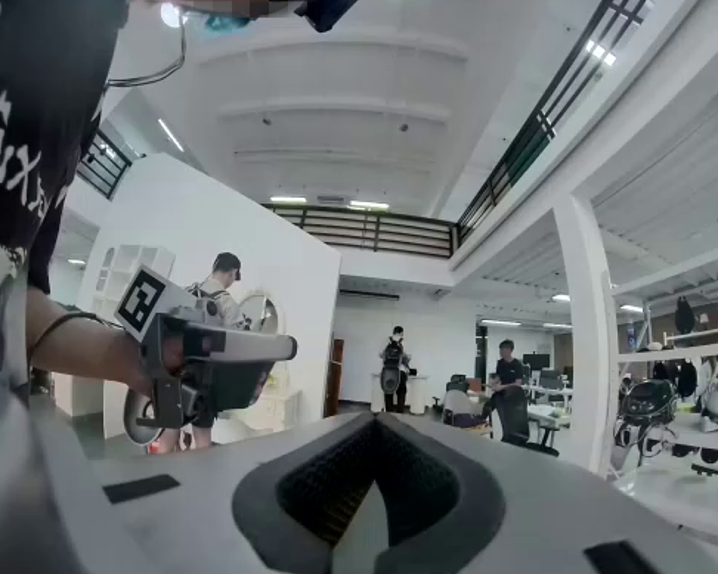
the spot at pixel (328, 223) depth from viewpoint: 4.05 m
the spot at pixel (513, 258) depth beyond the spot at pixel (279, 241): 0.58 m
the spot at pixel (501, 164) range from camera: 2.50 m
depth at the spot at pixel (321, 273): 2.12 m
